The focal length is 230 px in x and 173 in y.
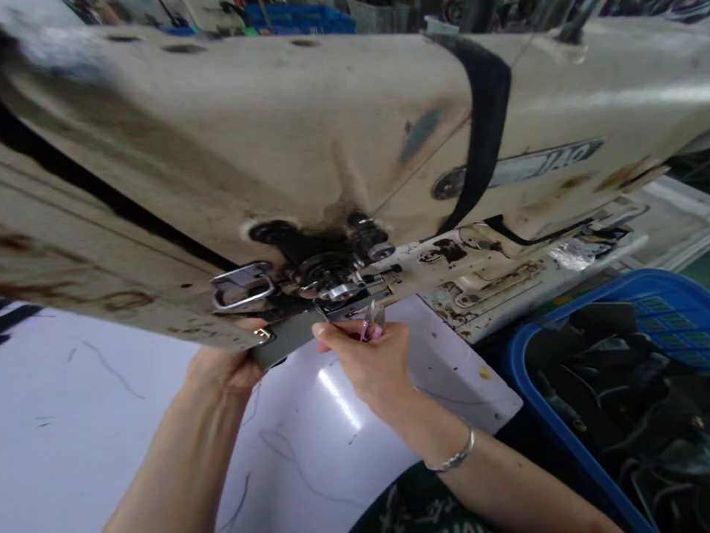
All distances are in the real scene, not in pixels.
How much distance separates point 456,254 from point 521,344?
233 millimetres

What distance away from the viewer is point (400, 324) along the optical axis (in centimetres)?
23.4

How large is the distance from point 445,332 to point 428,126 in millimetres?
381

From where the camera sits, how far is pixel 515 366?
31.1 centimetres

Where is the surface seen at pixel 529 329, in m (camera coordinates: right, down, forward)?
(0.292, 0.144, 0.335)

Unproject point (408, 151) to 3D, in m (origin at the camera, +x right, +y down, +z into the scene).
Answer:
(0.018, -0.053, 0.078)

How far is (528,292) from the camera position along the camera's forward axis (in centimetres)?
39.4

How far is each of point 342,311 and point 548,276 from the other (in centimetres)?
42.8

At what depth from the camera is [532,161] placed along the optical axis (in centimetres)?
9.8

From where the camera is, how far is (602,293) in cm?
33.9

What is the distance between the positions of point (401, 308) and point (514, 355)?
0.679 feet

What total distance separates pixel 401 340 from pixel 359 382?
58 mm

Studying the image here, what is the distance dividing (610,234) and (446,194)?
63.7 centimetres

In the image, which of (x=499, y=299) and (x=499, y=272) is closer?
(x=499, y=272)

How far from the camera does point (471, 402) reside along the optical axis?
0.305 m

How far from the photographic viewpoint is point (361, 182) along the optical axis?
85mm

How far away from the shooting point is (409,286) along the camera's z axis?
0.293 meters

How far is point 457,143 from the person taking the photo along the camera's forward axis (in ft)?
0.263

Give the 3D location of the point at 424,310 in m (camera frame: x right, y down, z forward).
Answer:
(0.121, 0.104, 0.393)
